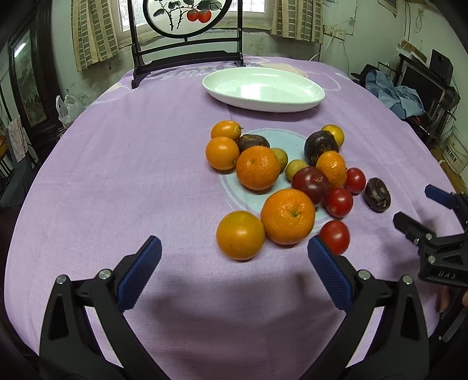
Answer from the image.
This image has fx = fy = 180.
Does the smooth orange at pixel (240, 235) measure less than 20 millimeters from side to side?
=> no
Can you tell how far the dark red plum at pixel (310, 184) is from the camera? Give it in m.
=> approx. 0.15 meters
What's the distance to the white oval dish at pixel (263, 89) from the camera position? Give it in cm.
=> approx. 35 centimeters
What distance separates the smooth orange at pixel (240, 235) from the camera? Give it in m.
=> approx. 0.12 meters
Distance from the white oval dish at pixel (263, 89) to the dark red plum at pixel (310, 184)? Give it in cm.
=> approx. 30 centimeters
